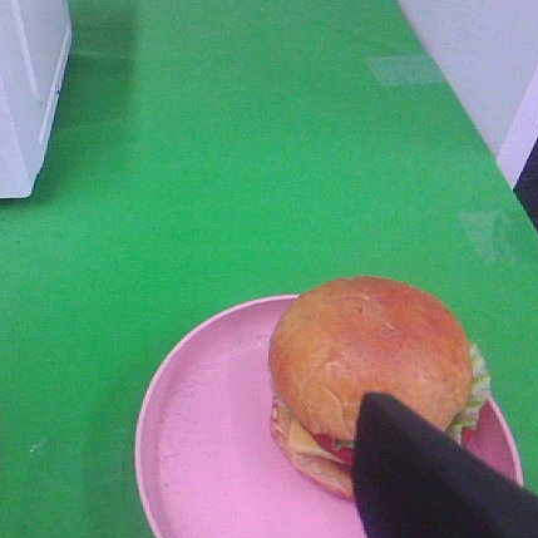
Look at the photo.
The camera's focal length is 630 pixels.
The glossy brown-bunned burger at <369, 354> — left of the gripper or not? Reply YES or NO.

NO

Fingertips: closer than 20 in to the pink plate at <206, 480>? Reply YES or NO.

YES

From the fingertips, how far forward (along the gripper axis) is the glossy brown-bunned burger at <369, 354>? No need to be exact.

approx. 7 in

